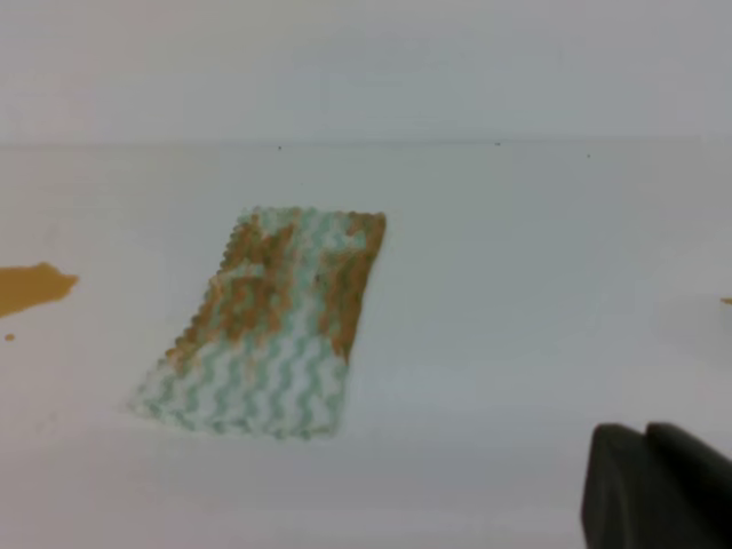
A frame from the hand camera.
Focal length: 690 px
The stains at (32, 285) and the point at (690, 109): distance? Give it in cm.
~50.6 centimetres
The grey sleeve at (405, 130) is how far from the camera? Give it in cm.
I can't find the grey sleeve in this picture.
